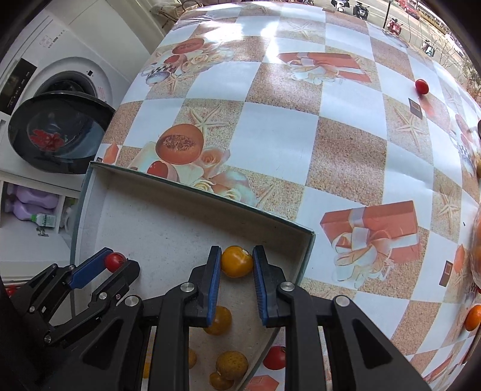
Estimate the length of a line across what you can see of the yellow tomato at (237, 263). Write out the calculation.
Actual size: about 2.1 cm
Opposite edges: (237, 245), (237, 277)
Size in pixels = 277 - 245 = 32 px
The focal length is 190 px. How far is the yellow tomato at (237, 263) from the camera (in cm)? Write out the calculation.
Distance = focal length * actual size / size in pixels = 190 * 2.1 / 32 = 12.5 cm
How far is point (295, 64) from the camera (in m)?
0.143
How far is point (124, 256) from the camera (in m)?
0.154
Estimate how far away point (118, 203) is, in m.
0.165
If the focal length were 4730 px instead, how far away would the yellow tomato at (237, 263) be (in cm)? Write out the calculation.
Distance = focal length * actual size / size in pixels = 4730 * 2.1 / 32 = 310.4 cm
